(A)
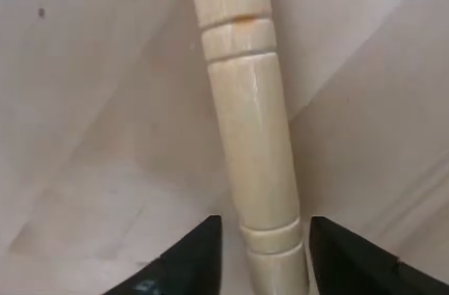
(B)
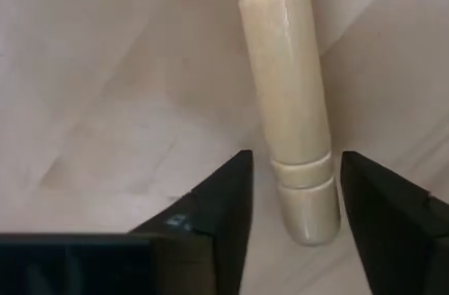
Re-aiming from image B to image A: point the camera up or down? up
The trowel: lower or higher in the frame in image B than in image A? higher
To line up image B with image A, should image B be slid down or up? down
